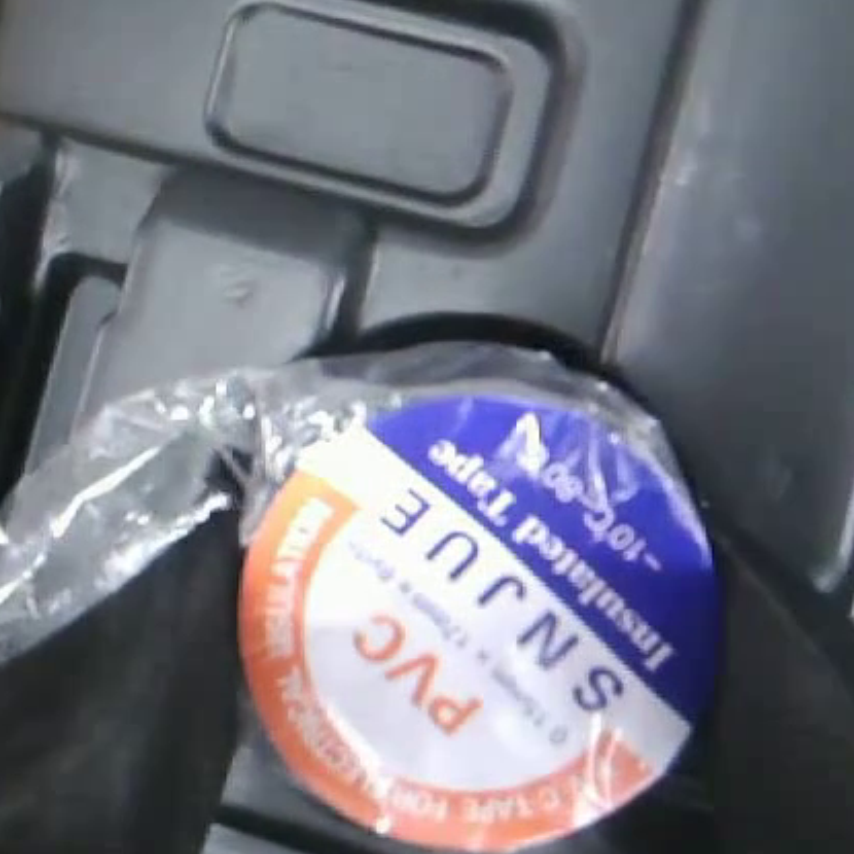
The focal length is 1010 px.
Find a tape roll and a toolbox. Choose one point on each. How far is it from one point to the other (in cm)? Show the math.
Tape roll: pixel (482, 636), depth ≈ 9.1 cm
Toolbox: pixel (371, 81), depth ≈ 12.5 cm
Difference in the image plane ≈ 6.0 cm
Depth difference = 12.5 - 9.1 = 3.4 cm
Total distance = √(difference in the image plane² + depth difference²) = √(6.0² + 3.4²) = 6.9 cm
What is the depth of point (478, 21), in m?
0.122
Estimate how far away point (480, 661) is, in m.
0.091
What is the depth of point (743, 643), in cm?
9.1
